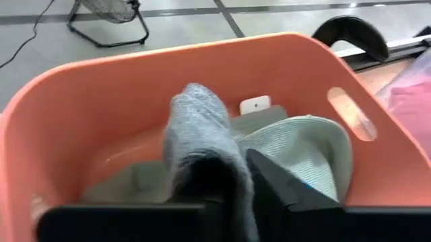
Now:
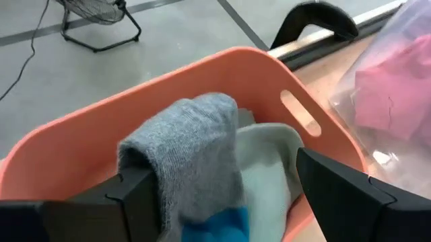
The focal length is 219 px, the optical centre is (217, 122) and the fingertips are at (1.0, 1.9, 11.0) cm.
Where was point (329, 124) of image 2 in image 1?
[388, 127]
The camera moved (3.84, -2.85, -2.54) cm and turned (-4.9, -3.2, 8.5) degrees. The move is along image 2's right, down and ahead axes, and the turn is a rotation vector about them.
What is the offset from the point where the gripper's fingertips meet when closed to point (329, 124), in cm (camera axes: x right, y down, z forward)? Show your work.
Match in image 1: (388, 127)
Lens distortion: small
Without the rotation = (388, 127) rotated by (4.9, 3.2, -8.5) degrees = (407, 80)
Disparity in x = 407 - 329 = 78 px
Pixels from centre = 407 - 217 = 190 px
Depth = (focal length * move right - pixels from centre * move ahead) / disparity = (219 * 3.84 - 190 * (-2.54)) / 78 = (840.96 - (-482.6)) / 78 = 1323.56 / 78 = 17.0 cm
Right of the camera ≈ 8.9 cm
Down from the camera ≈ 0.1 cm
From the fingertips = (right, down, depth) - fingertips = (8.9, 0.1, 17.0) - (1.0, 1.9, 11.0) = (7.9, -1.8, 6.0) cm
Would the fingertips close on that exact spot? no
